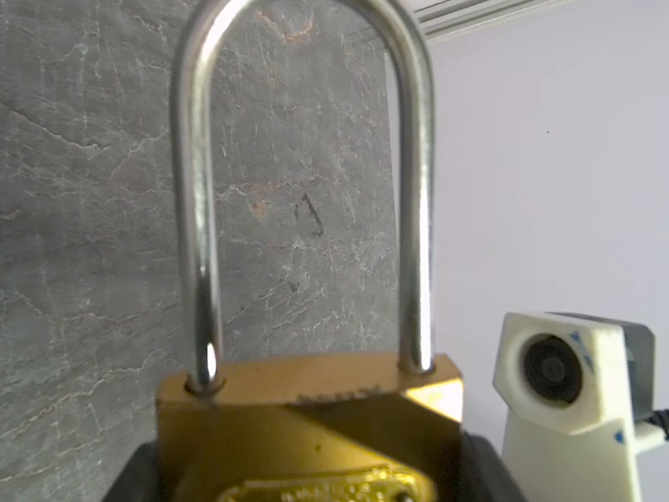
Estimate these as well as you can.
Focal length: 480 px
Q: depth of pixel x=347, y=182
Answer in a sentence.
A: Seen from the camera, pixel x=347, y=182 lies at a depth of 485 mm.
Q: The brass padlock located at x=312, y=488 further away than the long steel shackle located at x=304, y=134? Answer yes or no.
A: No
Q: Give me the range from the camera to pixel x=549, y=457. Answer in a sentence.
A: The estimated depth of pixel x=549, y=457 from the camera is 168 mm.
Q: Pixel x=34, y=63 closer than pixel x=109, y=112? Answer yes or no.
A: Yes
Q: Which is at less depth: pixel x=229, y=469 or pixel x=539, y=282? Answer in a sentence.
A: Comparing pixel x=229, y=469 with pixel x=539, y=282, the nearer to the camera is pixel x=229, y=469.
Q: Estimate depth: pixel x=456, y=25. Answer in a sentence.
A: The distance from the camera to pixel x=456, y=25 is 659 mm.
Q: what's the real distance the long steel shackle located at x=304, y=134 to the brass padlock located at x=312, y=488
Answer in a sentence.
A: The vector from the long steel shackle located at x=304, y=134 to the brass padlock located at x=312, y=488 has a length of 346 mm.
